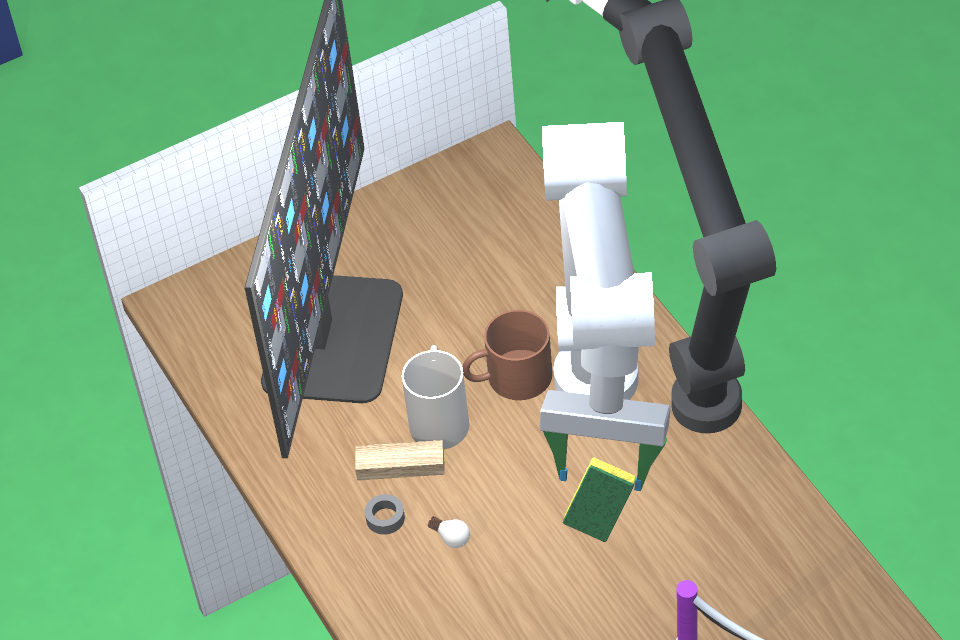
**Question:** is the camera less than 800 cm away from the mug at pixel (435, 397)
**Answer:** yes

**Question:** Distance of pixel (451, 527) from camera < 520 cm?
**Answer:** yes

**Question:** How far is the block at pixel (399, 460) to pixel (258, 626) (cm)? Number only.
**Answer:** 96

